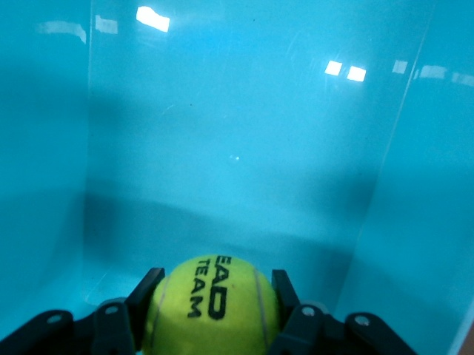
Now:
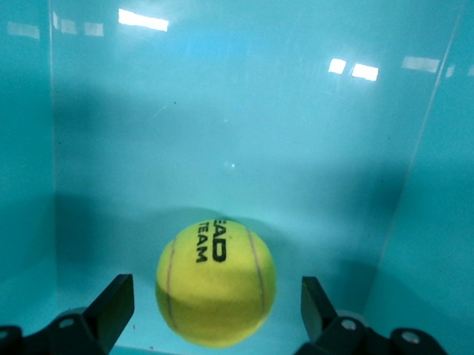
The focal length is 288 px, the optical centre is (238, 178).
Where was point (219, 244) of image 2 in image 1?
moved
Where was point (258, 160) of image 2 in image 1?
[260, 152]
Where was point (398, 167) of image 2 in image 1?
[375, 161]
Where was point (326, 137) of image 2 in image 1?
[316, 134]
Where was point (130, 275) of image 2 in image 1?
on the gripper
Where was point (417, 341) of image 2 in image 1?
on the gripper
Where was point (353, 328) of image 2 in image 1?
on the gripper
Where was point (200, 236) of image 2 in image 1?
moved
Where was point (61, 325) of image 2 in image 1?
on the gripper
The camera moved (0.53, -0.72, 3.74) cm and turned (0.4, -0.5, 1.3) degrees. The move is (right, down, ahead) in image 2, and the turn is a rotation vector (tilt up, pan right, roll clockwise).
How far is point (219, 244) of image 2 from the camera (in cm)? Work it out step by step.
Same point in image 1: it moved, so can't triangulate
Depth by eye ≈ 14.1 cm
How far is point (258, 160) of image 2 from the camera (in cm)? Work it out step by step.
Same point in image 1: (260, 152)
Lens distortion: small
Without the rotation = (260, 152) rotated by (-0.4, 0.5, -1.3) degrees = (262, 153)
Shift in y = 153 - 160 = -7 px, too small to triangulate
Depth by eye ≈ 17.5 cm
